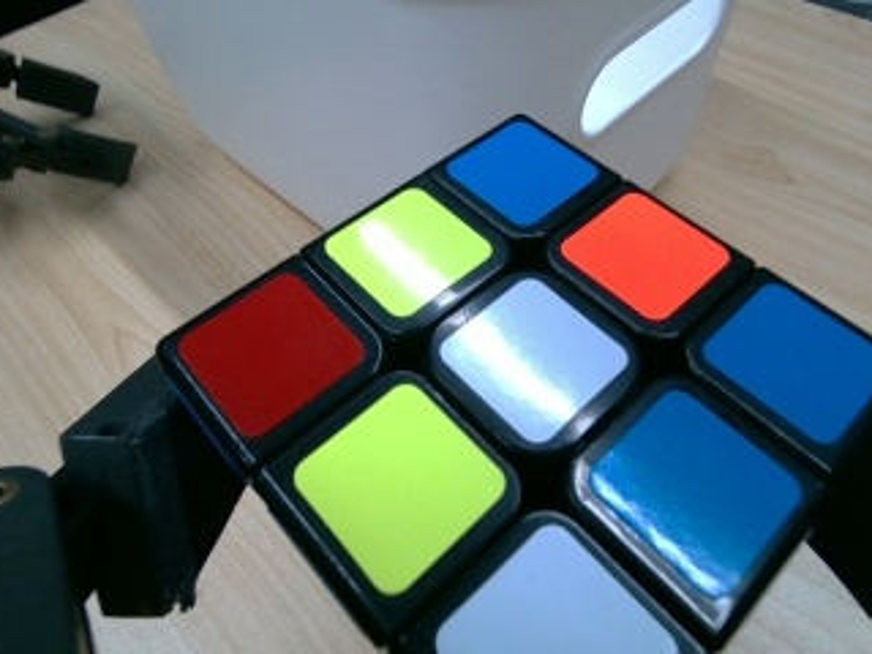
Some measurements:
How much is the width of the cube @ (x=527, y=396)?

About 2.0 cm, judging by the image.

